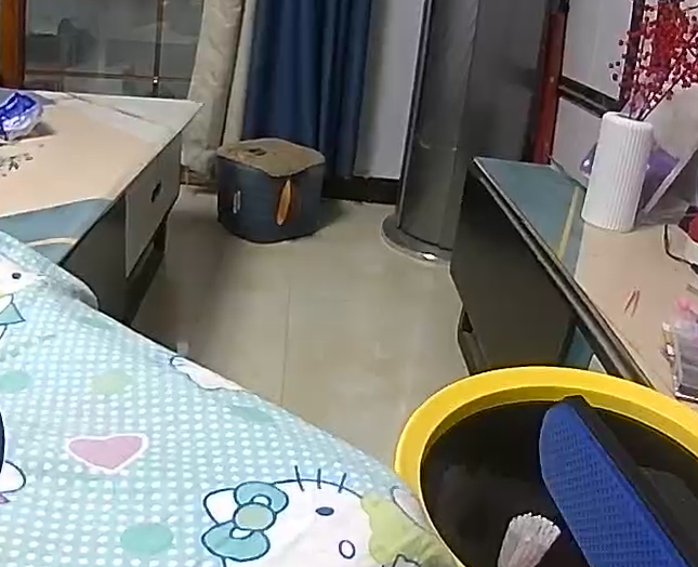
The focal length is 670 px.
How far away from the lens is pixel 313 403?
4.230 feet

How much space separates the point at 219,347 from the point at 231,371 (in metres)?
0.087

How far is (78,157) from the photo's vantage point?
1137 mm

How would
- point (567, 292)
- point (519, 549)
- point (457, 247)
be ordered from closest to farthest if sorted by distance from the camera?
point (519, 549)
point (567, 292)
point (457, 247)

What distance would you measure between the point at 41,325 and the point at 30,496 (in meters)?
0.133

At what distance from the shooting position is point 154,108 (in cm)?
154.9

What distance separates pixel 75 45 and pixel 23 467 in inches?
95.49

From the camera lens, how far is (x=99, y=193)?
0.991 metres

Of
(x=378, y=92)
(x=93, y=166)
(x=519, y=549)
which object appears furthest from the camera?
(x=378, y=92)

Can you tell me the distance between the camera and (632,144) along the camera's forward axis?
3.375ft

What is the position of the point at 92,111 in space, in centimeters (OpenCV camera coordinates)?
(-59.9, -39.8, 144.1)

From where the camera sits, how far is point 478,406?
0.479 meters

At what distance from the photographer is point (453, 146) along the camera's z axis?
185.2cm

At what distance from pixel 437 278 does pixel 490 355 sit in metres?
0.669

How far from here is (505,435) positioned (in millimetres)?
500

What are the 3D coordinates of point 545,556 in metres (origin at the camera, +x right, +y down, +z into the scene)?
(0.178, 0.243, 0.538)

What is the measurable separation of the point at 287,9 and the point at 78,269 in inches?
54.50

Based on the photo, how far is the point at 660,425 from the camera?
470 mm

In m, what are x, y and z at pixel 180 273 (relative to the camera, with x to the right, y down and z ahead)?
(-0.437, -0.024, 1.692)

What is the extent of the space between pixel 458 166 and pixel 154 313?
948 millimetres

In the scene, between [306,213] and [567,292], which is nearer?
[567,292]

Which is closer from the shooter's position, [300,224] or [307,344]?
[307,344]

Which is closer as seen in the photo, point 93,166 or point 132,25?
point 93,166
